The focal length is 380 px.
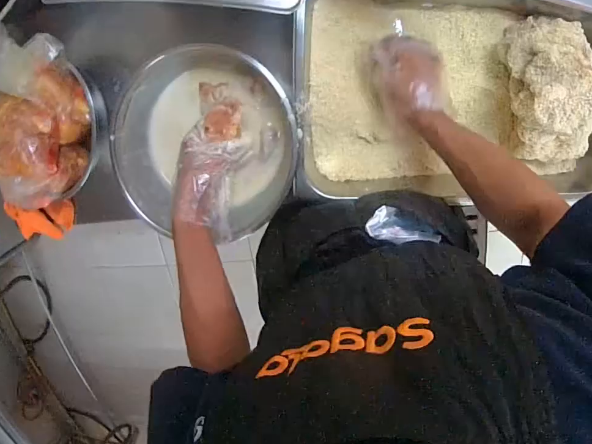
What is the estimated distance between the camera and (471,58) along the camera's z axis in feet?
1.670

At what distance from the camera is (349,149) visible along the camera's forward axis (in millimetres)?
552

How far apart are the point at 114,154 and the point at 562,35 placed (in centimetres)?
67.3

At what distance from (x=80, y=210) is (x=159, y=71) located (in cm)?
191.2

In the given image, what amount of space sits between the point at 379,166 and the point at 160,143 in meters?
0.350

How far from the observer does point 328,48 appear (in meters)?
0.490

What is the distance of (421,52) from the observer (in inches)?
18.51

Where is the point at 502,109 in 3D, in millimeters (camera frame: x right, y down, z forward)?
(332, -180, 525)

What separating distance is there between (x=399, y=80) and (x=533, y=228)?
26.6cm

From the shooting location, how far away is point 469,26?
0.487m

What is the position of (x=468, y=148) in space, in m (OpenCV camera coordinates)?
(0.195, -0.082, 0.391)

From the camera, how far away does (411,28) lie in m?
0.515

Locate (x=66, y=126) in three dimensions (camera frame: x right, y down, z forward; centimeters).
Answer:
(-36.5, -13.2, 49.2)

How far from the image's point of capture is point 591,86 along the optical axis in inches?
14.31

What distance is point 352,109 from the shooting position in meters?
0.527

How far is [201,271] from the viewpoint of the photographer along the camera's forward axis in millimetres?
443
